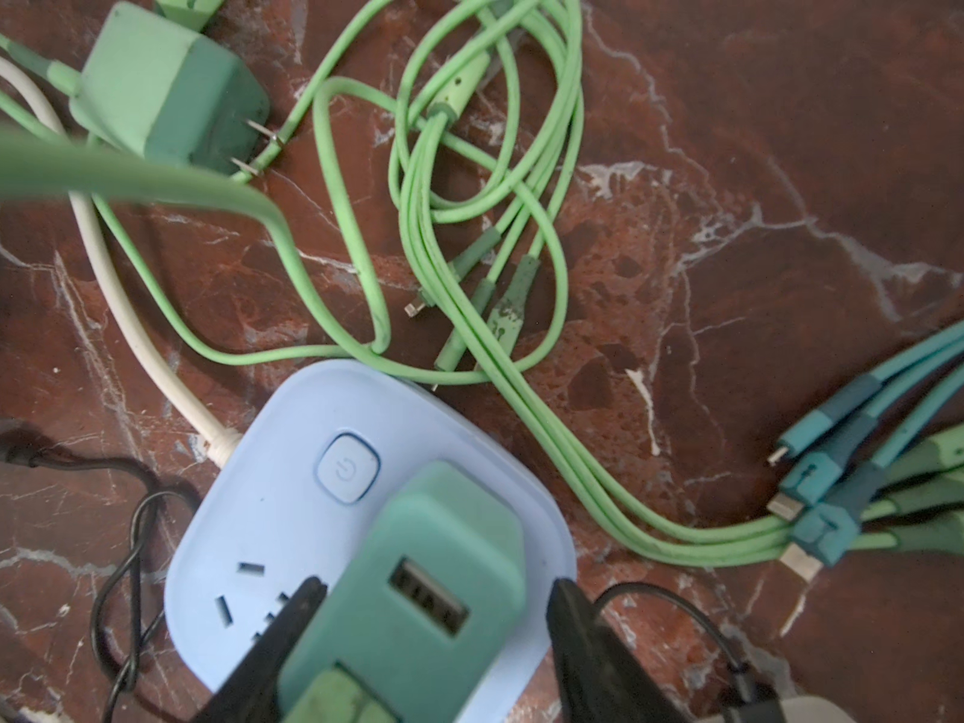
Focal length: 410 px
**Question:** In standard image pixel coordinates, would the check x(the plug near x=419, y=582) > x(the loose green charger near x=169, y=94) pass?
**Answer:** yes

**Question:** Suppose the wrist-camera picture is spun 180 degrees. Of the pale blue socket near x=282, y=500 or the loose green charger near x=169, y=94, which ends up closer to the image's top?
**Answer:** the pale blue socket

**Question:** To move the loose green charger near x=169, y=94 onto the spot of the plug near x=419, y=582 by the shortest path, which way does it go in the image, left or right?
**Answer:** right

**Question:** Which of the plug near x=419, y=582 or the loose green charger near x=169, y=94 could a straight wire from the camera reach only using the longer length?
**Answer:** the loose green charger

**Question:** If the photo were a map with north at the top, would the loose green charger near x=169, y=94 be south of the plug near x=419, y=582?
**Answer:** no

